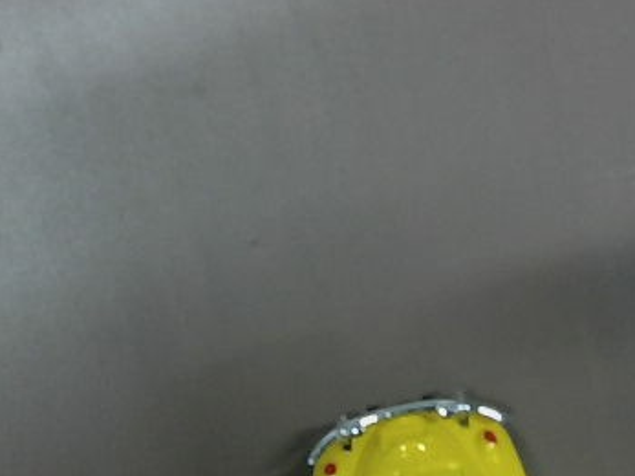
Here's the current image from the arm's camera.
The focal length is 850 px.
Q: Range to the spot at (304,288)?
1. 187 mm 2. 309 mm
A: 1
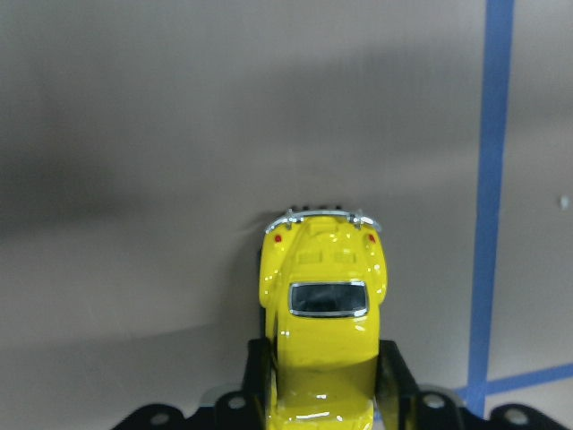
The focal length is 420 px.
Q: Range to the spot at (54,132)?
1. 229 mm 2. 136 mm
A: 2
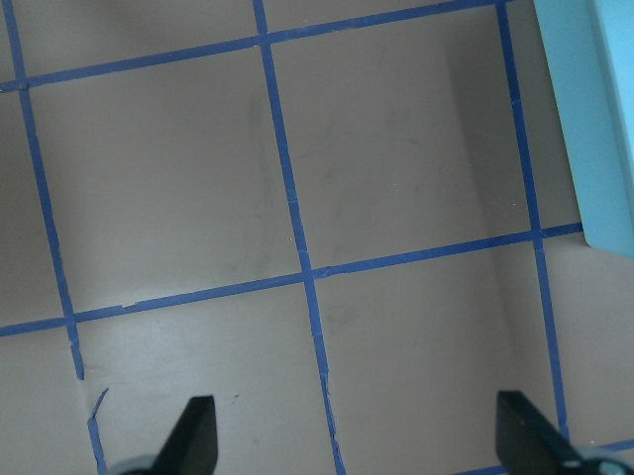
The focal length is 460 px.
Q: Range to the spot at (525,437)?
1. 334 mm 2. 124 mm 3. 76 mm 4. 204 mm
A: 2
